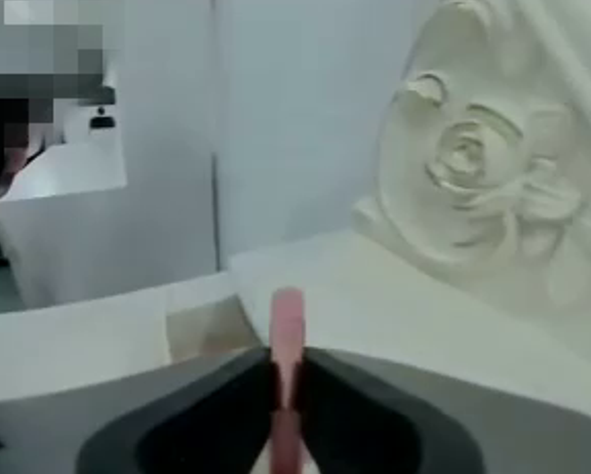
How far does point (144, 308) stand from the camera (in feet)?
1.01

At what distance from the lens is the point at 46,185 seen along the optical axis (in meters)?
0.69

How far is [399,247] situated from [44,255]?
0.84 metres

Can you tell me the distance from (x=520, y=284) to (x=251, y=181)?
1.783 feet

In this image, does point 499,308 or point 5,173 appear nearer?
point 5,173

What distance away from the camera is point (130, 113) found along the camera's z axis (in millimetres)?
657

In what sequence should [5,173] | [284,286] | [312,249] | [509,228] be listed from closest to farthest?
[5,173] < [509,228] < [284,286] < [312,249]

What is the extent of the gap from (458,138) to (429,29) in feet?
0.27

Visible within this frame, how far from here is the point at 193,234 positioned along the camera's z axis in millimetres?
876

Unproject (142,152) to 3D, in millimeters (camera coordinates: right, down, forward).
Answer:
(-388, -206, 711)

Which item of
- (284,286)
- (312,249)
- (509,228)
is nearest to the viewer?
(509,228)

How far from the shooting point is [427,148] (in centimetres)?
18.9

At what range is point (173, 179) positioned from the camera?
2.560 ft

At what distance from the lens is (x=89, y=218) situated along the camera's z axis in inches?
27.48

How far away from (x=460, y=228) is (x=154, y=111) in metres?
0.74

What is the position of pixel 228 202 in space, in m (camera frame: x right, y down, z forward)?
(-0.174, -0.089, 0.787)

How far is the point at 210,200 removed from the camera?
0.86m

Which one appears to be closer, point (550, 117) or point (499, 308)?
point (550, 117)

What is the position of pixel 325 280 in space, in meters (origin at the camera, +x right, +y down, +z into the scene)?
(0.022, 0.031, 0.225)

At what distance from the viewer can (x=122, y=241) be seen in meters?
0.77

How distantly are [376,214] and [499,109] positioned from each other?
134 mm

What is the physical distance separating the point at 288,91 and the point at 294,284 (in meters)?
0.35

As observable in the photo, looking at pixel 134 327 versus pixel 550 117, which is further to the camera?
pixel 134 327
